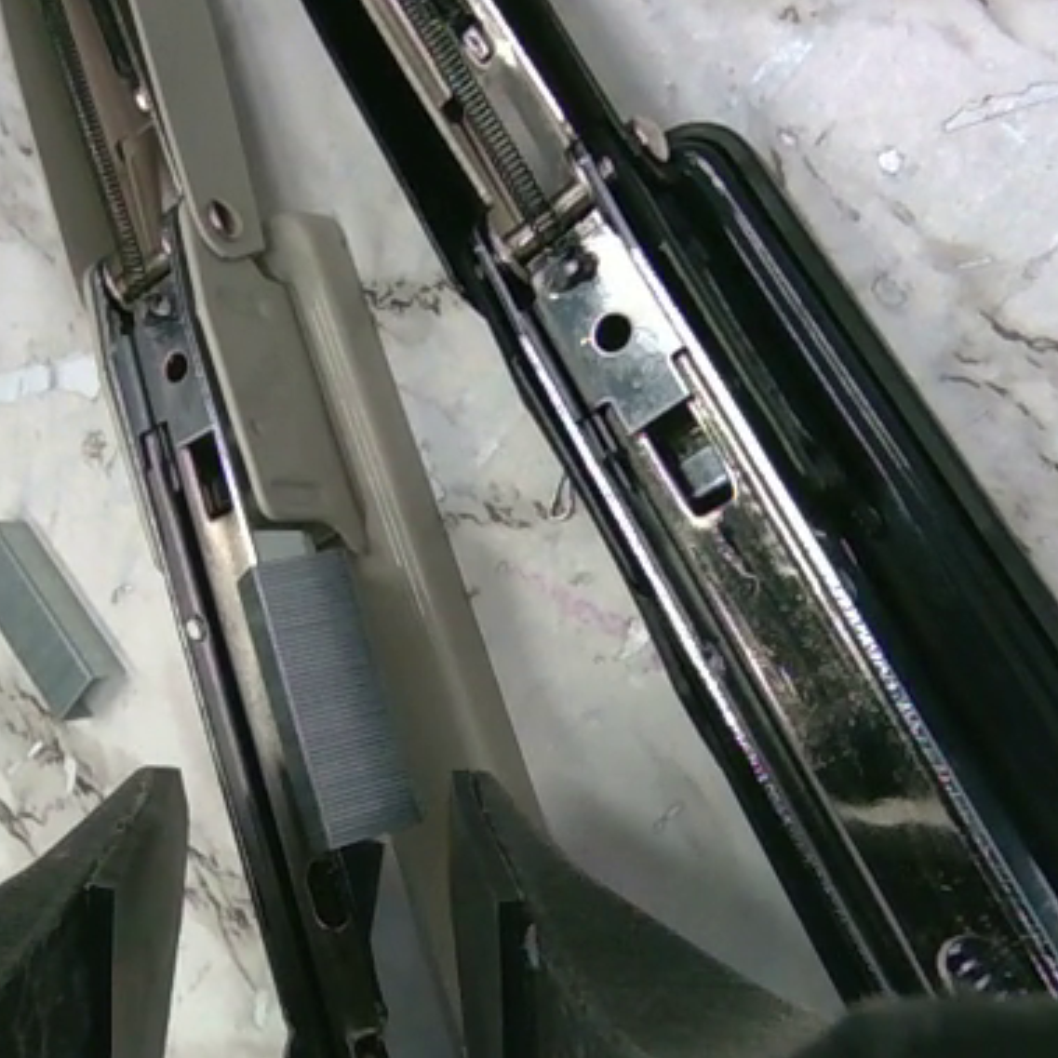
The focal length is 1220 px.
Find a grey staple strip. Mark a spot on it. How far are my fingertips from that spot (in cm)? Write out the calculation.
Where the fingertips would meet: pixel (321, 794), depth ≈ 14.9 cm
Grey staple strip: pixel (353, 788), depth ≈ 14.0 cm
Ahead = object depth − fingertip depth = 14.0 − 14.9 = -0.9 cm
Right of the fingertips ≈ 0.4 cm
Down from the fingertips ≈ -0.2 cm
Straight-line distance = √(ahead² + right² + down²) = √((-0.9)² + 0.4² + (-0.2)²) = 1.0 cm
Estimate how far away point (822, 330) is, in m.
0.123
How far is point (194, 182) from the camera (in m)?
0.158
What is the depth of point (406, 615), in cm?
15.7
